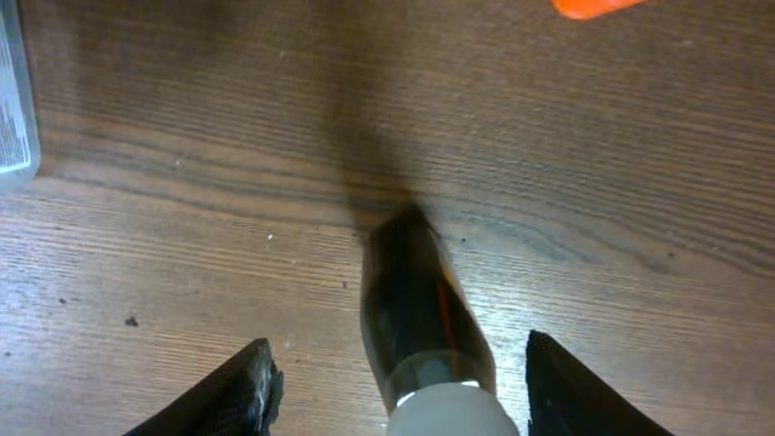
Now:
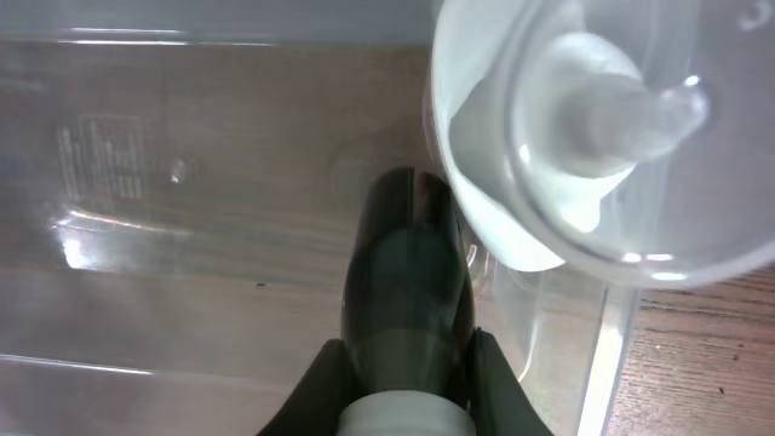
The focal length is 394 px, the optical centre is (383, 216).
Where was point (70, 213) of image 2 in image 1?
out of view
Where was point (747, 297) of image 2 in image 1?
[352, 180]
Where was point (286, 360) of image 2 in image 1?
out of view
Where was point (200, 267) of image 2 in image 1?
out of view
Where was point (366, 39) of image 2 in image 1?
out of view
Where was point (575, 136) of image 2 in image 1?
out of view
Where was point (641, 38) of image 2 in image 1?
out of view
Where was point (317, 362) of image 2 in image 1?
on the gripper
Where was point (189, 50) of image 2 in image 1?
out of view
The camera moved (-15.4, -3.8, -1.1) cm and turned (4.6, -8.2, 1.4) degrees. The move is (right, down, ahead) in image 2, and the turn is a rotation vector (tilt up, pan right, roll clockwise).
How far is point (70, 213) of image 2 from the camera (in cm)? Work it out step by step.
In image 1: out of view, so can't triangulate
Depth by eye ≈ 20.1 cm
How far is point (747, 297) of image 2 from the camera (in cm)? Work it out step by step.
In image 1: (352, 180)
Lens distortion: small
Without the rotation = (352, 180) rotated by (-4.6, 8.2, -1.4) degrees = (408, 212)
Disparity in x = 408 - 747 = -339 px
Pixels from centre = 408 - 383 = 25 px
Depth = (focal length * move right - pixels from centre * move ahead) / disparity = (394 * (-15.4) - 25 * (-1.1)) / (-339) = (-6067.6 - (-27.5)) / (-339) = -6040.1 / (-339) = 17.8 cm
